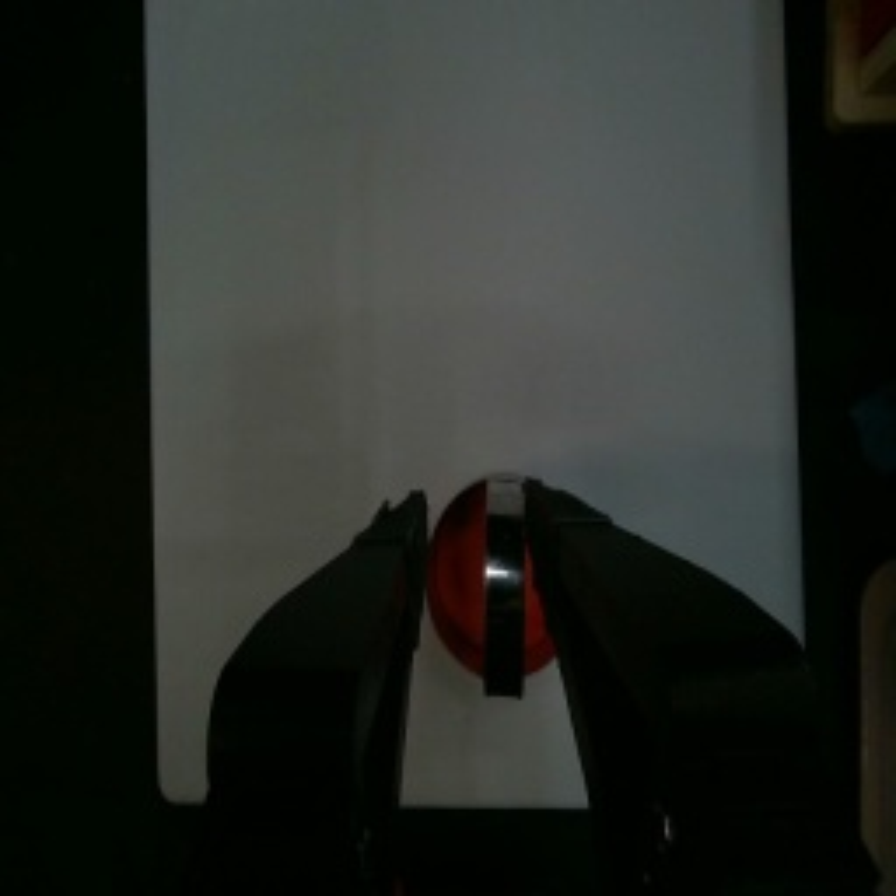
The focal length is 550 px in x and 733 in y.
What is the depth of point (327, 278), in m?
0.226
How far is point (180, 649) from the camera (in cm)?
23.1
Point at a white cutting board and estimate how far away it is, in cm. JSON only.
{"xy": [397, 246], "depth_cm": 22.3}
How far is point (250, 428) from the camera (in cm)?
22.9
